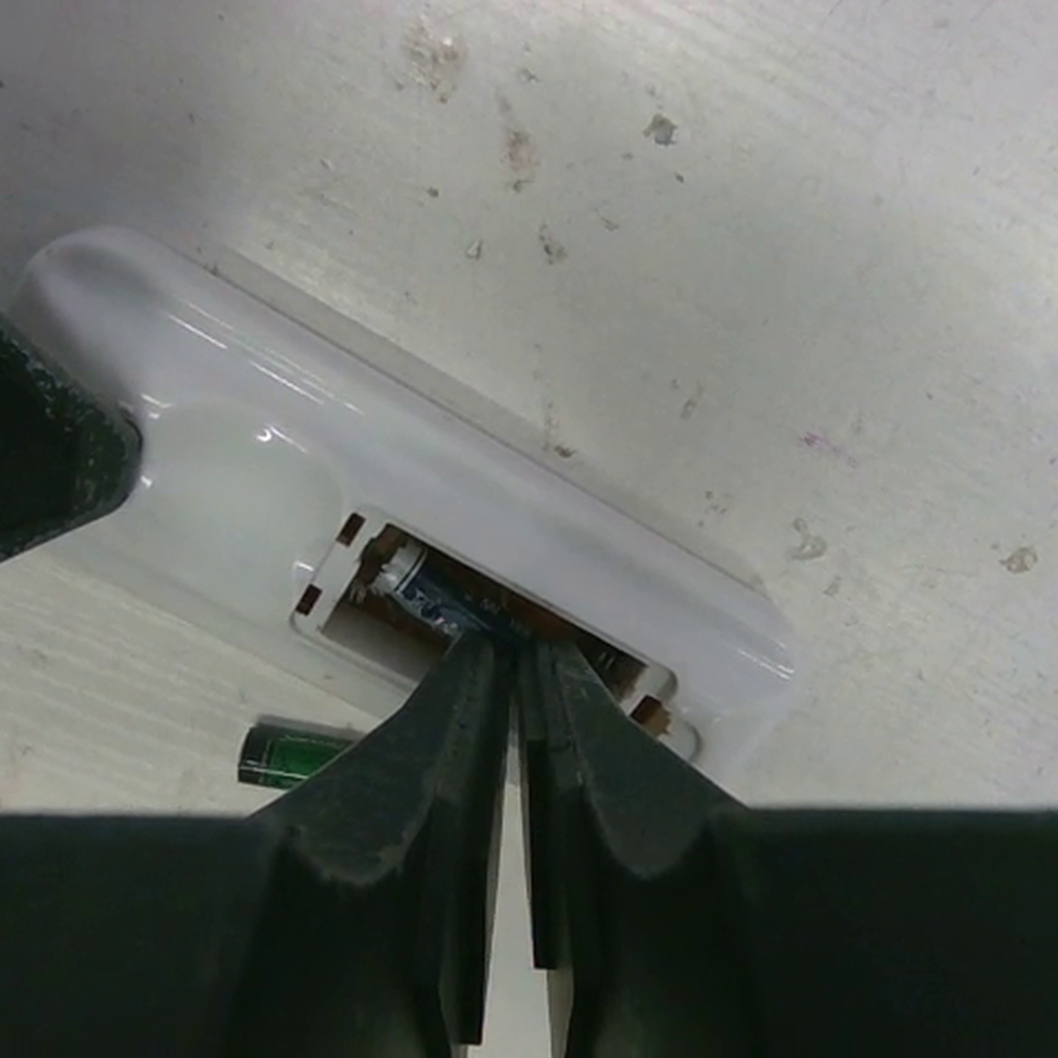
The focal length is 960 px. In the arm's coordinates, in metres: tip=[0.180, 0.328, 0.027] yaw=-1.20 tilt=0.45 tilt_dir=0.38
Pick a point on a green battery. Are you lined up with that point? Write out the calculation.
Green battery: at (272, 765)
Spot straight below the gripper: (509, 644)
Gap right in the picture ≈ -0.042 m
Gap up in the picture ≈ -0.031 m
Picture right, in the arm's axes = (cos(yaw), sin(yaw)) = (cos(-1.20), sin(-1.20)) = (0.362, -0.932)
Picture up, in the arm's axes = (-sin(yaw), cos(yaw)) = (0.932, 0.362)
Move = gap right · picture right + gap up · picture up = -0.042 · (0.362, -0.932) + (-0.031) · (0.932, 0.362) = (-0.044, 0.028) m
Goal = tip + move = (0.180, 0.328) + (-0.044, 0.028) = (0.136, 0.356) m
Length of the move = √((-0.044)² + 0.028²) = 0.052 m
Lined up (within 0.02 m)? 0.052 ≥ 0.02, so no
